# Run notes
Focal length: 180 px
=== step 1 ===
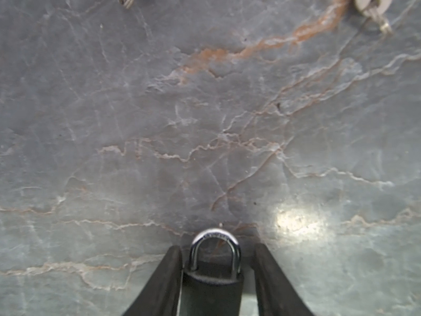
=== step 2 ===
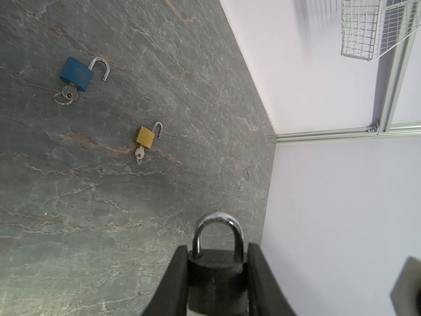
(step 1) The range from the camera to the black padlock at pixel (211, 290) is 9 cm.
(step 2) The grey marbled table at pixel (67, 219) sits 20 cm from the camera.
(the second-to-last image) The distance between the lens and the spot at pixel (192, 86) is 9 cm.
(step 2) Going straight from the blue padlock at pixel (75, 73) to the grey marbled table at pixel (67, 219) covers 15 cm.
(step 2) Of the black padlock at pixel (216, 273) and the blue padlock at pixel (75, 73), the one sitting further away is the blue padlock.
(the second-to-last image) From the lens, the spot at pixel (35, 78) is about 10 cm away.
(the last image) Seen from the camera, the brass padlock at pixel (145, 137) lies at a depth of 27 cm.
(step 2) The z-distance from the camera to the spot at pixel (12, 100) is 17 cm.
